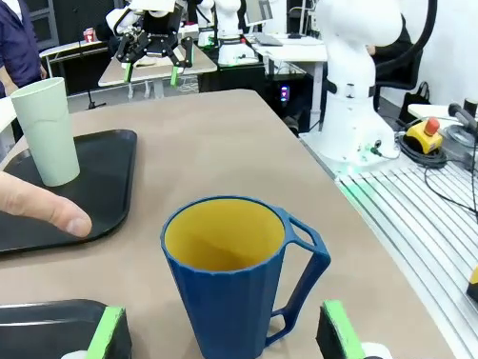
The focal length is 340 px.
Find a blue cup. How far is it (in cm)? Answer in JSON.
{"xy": [223, 244], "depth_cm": 25.8}
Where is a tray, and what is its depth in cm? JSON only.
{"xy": [101, 189], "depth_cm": 47.8}
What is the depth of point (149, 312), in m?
0.303
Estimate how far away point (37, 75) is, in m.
1.934
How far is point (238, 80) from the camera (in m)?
1.724
